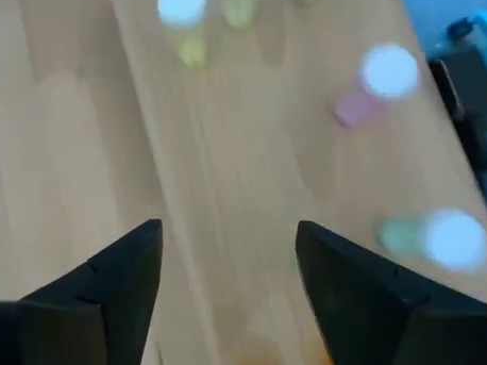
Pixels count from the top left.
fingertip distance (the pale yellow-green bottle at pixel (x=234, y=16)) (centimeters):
18.1
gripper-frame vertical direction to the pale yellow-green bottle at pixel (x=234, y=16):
up
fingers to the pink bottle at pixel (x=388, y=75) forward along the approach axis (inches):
3.2
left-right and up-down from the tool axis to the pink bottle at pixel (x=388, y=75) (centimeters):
right by 8.4, up by 4.6
